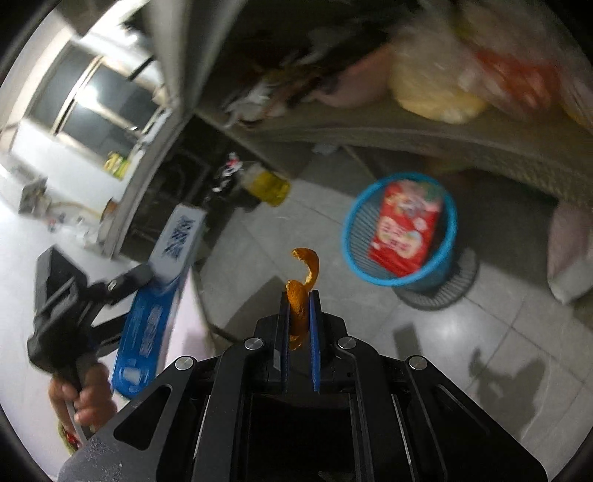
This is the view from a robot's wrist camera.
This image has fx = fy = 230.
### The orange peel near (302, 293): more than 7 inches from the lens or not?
No.

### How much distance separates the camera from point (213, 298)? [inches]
51.5 inches, roughly.

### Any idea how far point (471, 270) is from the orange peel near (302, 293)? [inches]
It's about 21.8 inches.

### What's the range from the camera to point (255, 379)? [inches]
Looks like 2.5 inches.

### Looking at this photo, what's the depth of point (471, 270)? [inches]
Roughly 18.1 inches from the viewpoint.

